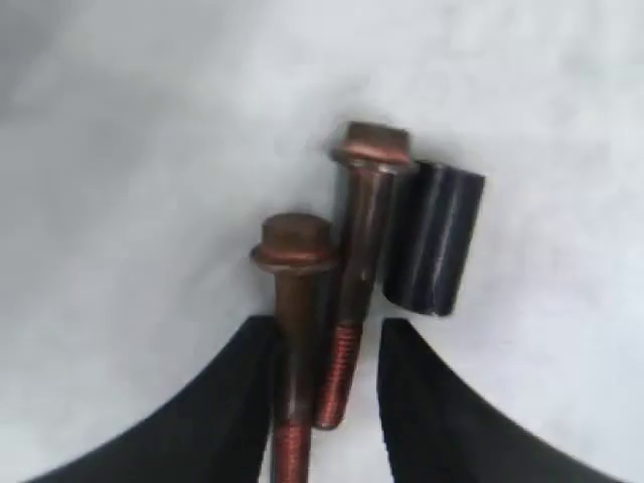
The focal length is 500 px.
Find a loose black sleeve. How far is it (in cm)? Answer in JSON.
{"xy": [435, 243], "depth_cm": 10.5}
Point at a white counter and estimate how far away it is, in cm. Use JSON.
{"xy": [122, 151], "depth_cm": 9.7}
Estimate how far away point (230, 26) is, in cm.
9.9
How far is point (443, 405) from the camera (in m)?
0.079
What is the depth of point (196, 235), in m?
0.105
